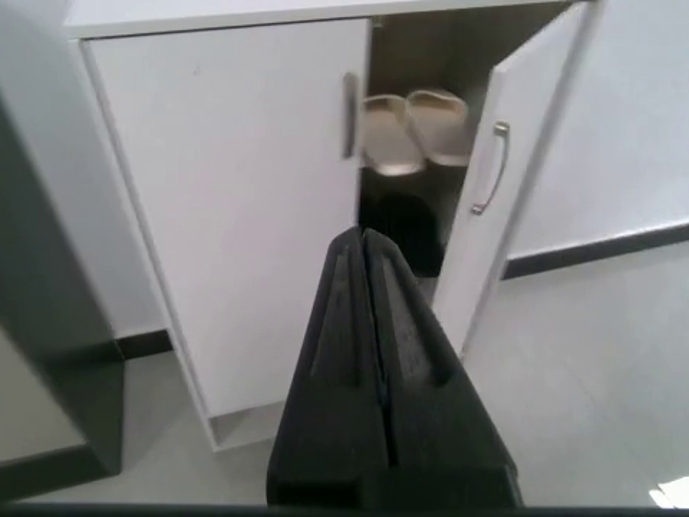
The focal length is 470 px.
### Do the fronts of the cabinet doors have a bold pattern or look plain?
They look plain, with no bold pattern.

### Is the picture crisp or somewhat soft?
It is somewhat soft, with blurry edges on many things.

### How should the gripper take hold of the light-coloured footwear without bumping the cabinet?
Reach in through the open side, pinch one piece gently by its edge, and pull it straight out clear of the door.

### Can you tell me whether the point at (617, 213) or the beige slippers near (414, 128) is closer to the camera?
beige slippers near (414, 128)

